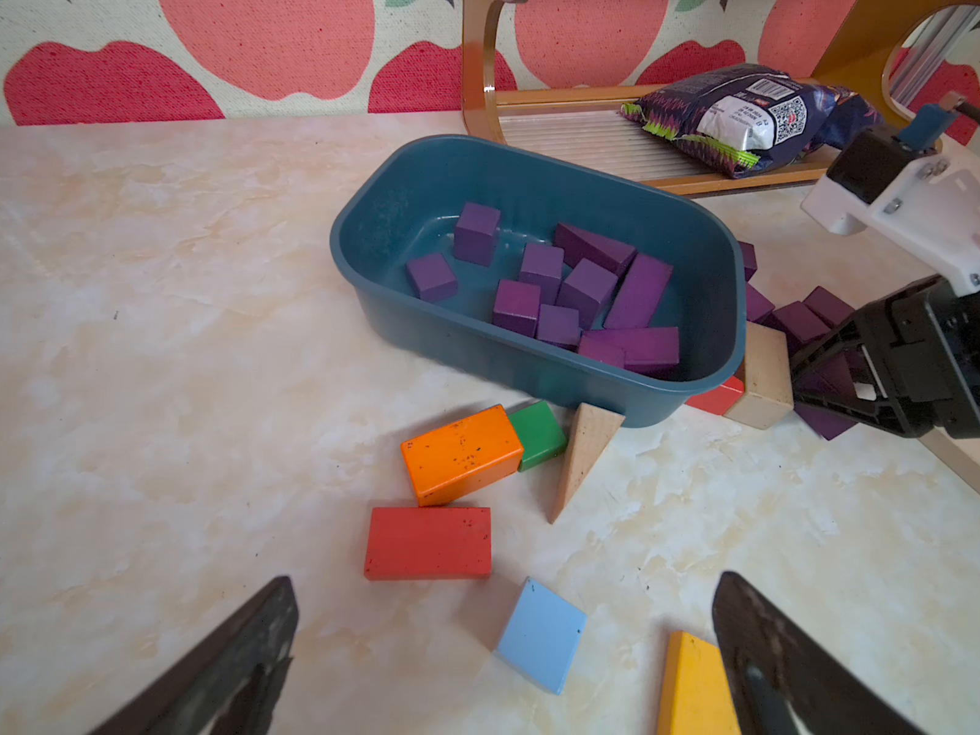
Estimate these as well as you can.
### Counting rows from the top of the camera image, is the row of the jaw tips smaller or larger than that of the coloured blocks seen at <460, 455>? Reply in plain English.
The row number is larger for the jaw tips.

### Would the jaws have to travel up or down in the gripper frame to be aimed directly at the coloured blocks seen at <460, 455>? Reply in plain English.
In the gripper's own frame, pointing straight at the coloured blocks seen at <460, 455> requires the gripper to move down.

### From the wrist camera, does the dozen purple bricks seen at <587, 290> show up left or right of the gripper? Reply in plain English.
With the gripper as reference, the dozen purple bricks seen at <587, 290> sits to the right.

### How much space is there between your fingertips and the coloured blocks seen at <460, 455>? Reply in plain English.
The gap from the gripper tips to the coloured blocks seen at <460, 455> is around 119 mm.

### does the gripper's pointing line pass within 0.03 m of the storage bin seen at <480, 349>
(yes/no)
Yes.

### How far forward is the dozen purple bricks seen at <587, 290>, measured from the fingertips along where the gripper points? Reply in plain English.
The approach-axis offset between the TCP and the dozen purple bricks seen at <587, 290> is 211 mm.

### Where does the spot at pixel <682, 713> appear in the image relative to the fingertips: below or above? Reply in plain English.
The spot at pixel <682, 713> appears below the fingertips in the image.

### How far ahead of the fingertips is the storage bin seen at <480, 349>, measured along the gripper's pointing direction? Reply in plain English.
In the gripper's forward direction, the gap from the tips to the storage bin seen at <480, 349> measures 149 mm.

